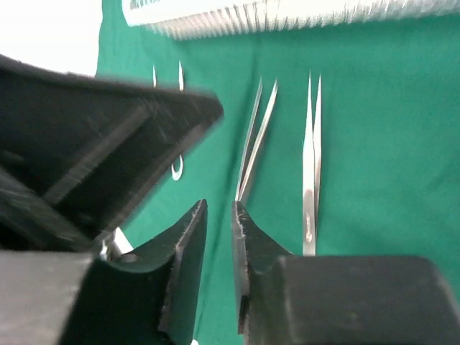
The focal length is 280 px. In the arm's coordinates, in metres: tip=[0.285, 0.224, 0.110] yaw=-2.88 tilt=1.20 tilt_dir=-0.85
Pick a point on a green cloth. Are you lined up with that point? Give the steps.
Green cloth: pixel (390, 75)
Where the gripper would land if it went straight down: (218, 208)
Offset right in the picture ≈ 0.058 m
Offset up in the picture ≈ 0.082 m
Picture right, in the arm's axes = (cos(yaw), sin(yaw)) = (cos(-2.88), sin(-2.88)) = (-0.966, -0.259)
Picture up, in the arm's axes = (-sin(yaw), cos(yaw)) = (0.259, -0.966)
Move = offset right · picture right + offset up · picture up = 0.058 · (-0.966, -0.259) + 0.082 · (0.259, -0.966) = (-0.035, -0.094) m
New position = tip + move = (0.285, 0.224) + (-0.035, -0.094) = (0.250, 0.130) m
Length of the move = √((-0.035)² + (-0.094)²) = 0.100 m
Lined up (within 0.02 m)? 0.100 ≥ 0.02, so no
